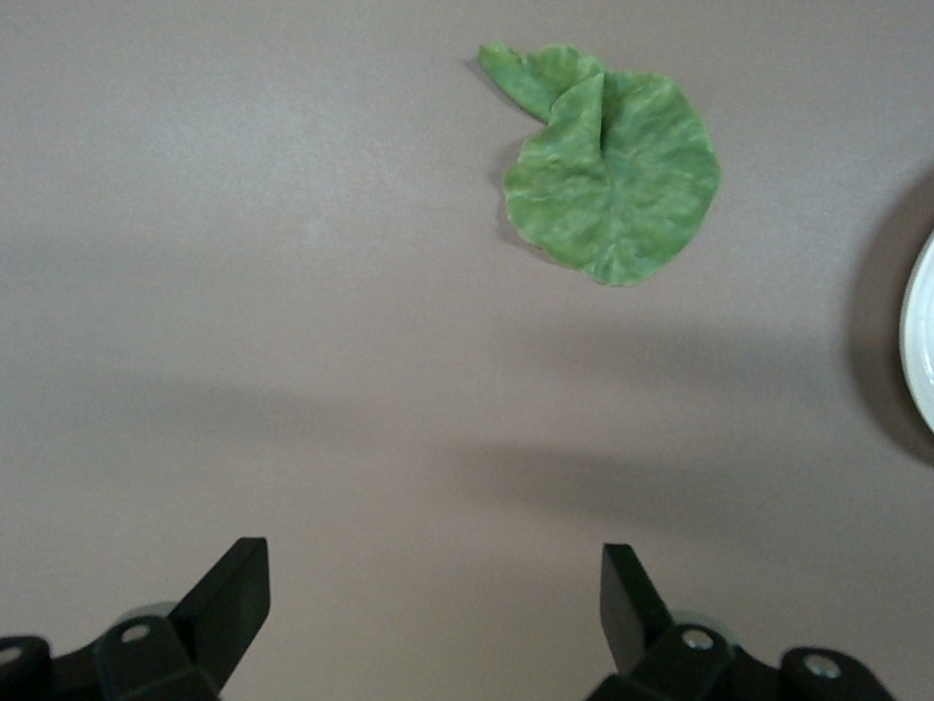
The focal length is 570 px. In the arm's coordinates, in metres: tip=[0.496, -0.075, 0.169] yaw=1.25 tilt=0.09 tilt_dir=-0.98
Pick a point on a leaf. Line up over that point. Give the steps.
Leaf: at (610, 189)
Where the gripper would land: (470, 415)
Error right in the picture ≈ 0.078 m
Error up in the picture ≈ 0.127 m
Picture right, in the arm's axes = (cos(yaw), sin(yaw)) = (cos(1.25), sin(1.25)) = (0.315, 0.949)
Picture up, in the arm's axes = (-sin(yaw), cos(yaw)) = (-0.949, 0.315)
Move = error right × picture right + error up × picture up = 0.078 × (0.315, 0.949) + 0.127 × (-0.949, 0.315) = (-0.096, 0.114) m
Goal = tip + move = (0.496, -0.075) + (-0.096, 0.114) = (0.400, 0.039) m
Distance to move = √((-0.096)² + 0.114²) = 0.149 m
Lined up before the move (within 0.02 m)? 0.149 ≥ 0.02, so no
